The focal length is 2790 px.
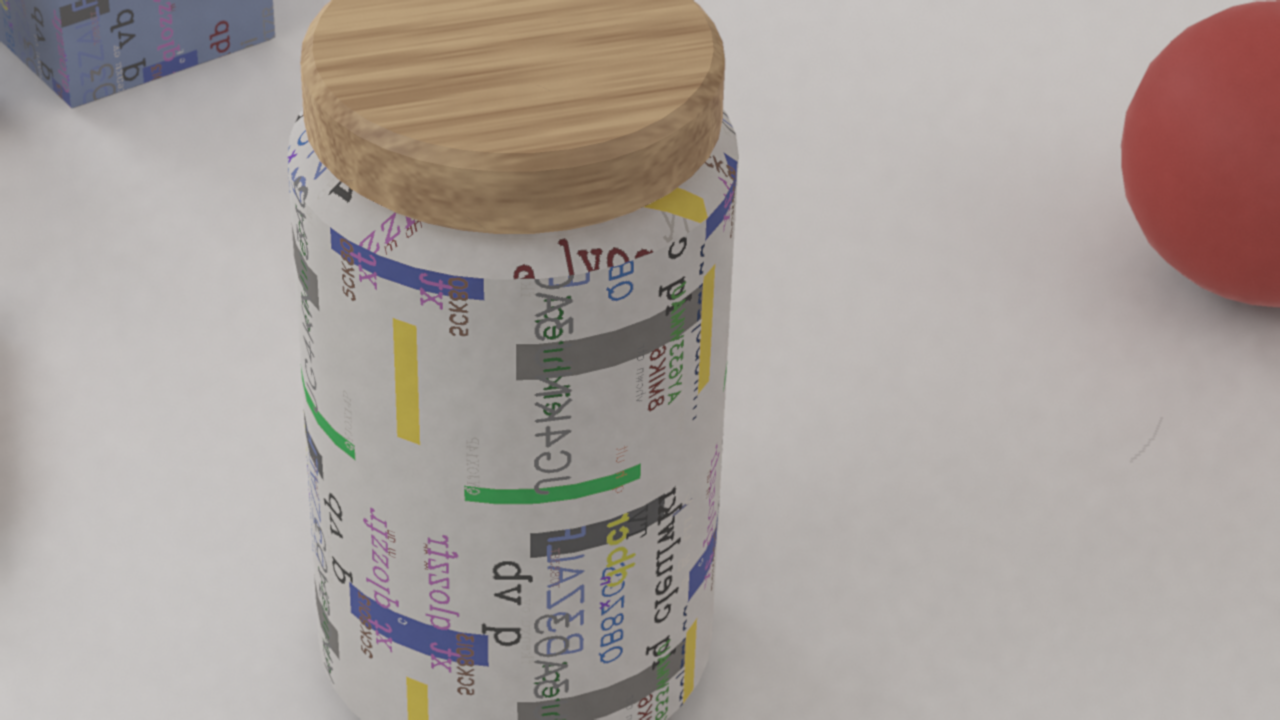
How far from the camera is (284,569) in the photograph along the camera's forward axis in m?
0.544

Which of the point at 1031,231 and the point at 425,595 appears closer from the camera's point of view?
the point at 425,595

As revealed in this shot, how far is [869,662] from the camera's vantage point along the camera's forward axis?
52.8 cm

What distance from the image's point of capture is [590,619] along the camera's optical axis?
477 mm

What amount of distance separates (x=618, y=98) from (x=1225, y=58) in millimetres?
203

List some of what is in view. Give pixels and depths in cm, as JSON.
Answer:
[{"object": "jar", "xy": [513, 351], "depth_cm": 43.7}]

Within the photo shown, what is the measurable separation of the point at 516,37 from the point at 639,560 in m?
0.092

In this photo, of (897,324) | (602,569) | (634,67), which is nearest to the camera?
(634,67)

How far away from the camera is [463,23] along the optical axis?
449mm

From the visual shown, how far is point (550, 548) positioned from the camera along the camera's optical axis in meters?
0.464

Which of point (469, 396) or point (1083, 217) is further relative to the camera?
point (1083, 217)

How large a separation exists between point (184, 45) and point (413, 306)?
26.5 centimetres

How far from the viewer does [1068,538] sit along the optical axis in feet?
1.827

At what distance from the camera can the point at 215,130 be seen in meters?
0.665

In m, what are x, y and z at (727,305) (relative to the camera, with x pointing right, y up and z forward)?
(0.015, 0.009, 0.467)

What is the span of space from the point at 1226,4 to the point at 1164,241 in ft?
0.466

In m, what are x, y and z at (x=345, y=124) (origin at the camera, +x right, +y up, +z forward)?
(-0.045, 0.036, 0.428)

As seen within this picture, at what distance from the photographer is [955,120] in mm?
676
